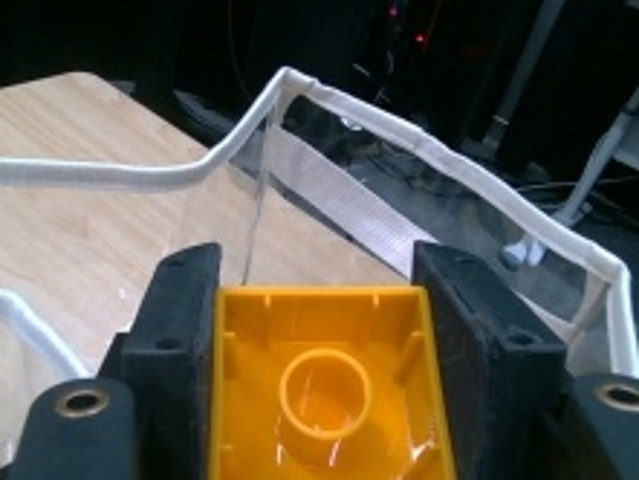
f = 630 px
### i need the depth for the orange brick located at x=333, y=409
About 9.0 cm

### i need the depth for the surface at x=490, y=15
About 192.1 cm

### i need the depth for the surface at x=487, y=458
About 7.6 cm

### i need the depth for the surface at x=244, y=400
About 8.7 cm

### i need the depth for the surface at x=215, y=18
About 166.3 cm

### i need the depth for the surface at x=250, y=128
About 27.7 cm

